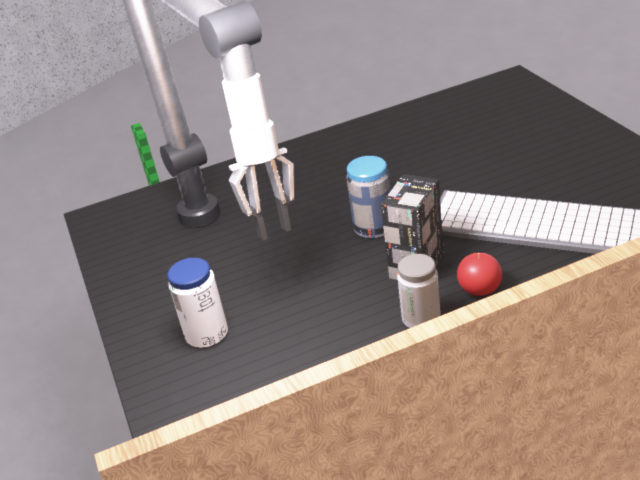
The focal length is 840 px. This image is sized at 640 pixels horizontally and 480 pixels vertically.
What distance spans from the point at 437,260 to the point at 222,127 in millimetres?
2588

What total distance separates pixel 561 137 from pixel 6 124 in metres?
3.198

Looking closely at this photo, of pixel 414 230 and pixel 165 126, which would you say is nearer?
pixel 414 230

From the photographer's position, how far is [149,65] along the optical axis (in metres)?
1.494

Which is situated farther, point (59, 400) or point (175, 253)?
point (59, 400)

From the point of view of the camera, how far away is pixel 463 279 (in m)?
1.359

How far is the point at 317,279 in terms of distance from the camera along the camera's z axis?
1.479m

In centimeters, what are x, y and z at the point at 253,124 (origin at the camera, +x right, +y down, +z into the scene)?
(-9.9, -17.1, 124.7)

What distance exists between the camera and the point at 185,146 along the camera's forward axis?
157.8 centimetres

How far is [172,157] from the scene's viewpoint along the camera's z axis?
1570 millimetres

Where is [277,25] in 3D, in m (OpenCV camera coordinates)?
(-0.245, -1.237, 4.842)

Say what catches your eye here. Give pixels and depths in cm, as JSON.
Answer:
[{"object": "keyboard", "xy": [537, 222], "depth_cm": 149.6}]

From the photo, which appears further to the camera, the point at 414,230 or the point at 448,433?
the point at 414,230

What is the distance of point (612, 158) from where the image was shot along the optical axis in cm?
166.0

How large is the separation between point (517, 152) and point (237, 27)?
0.762 metres

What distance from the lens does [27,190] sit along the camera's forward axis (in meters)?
3.677

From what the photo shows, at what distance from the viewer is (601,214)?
1.489 metres

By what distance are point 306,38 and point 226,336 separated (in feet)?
11.410
